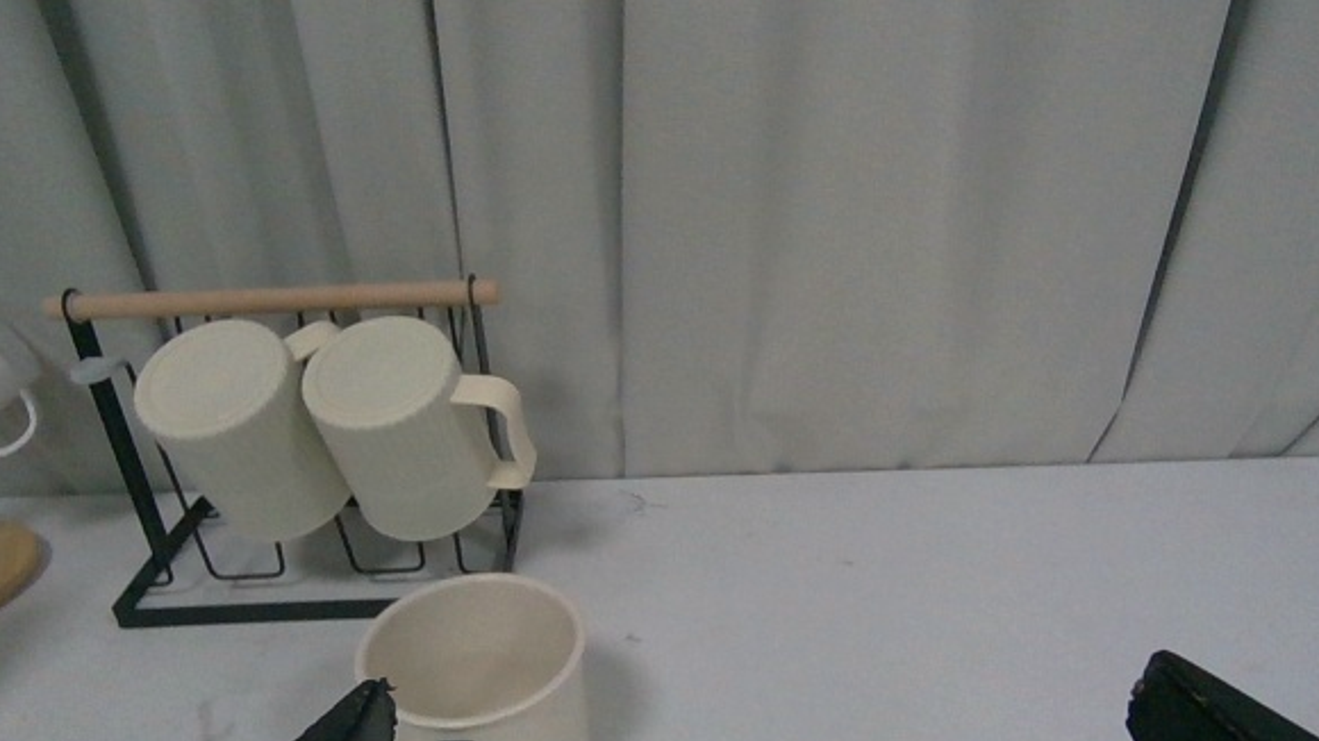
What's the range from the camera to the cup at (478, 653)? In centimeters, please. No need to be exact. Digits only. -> 44
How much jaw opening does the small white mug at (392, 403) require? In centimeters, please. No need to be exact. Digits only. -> 9
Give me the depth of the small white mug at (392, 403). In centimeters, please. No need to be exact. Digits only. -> 43
